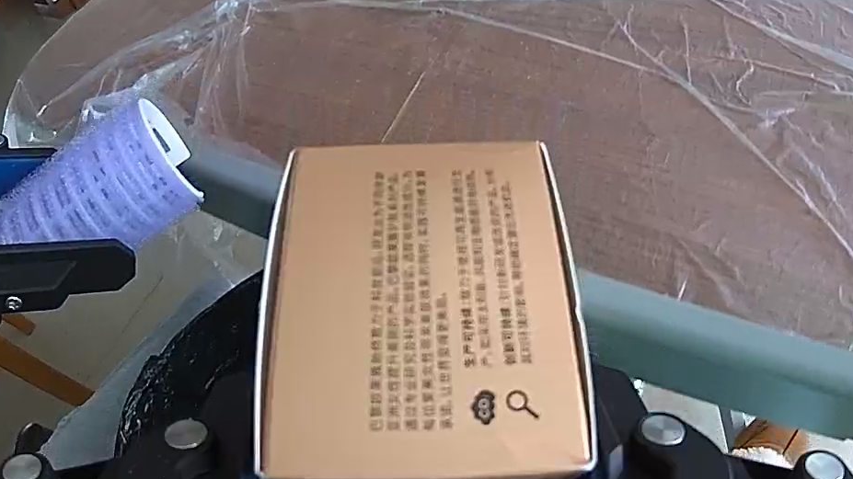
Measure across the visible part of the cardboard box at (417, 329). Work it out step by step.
Actual span ~ 4.6 cm
Opposite edges: (260, 332), (583, 326)
Span in pixels = sqrt((583 - 260)**2 + (332 - 326)**2) = 323 px
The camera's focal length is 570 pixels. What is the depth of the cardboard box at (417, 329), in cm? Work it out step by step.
Depth = focal length * actual span / span in pixels = 570 * 4.6 / 323 = 8.1 cm
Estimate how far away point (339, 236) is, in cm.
8.6
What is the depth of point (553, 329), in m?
0.077
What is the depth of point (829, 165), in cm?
16.1
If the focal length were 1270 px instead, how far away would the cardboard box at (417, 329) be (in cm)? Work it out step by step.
Depth = focal length * actual span / span in pixels = 1270 * 4.6 / 323 = 18.1 cm
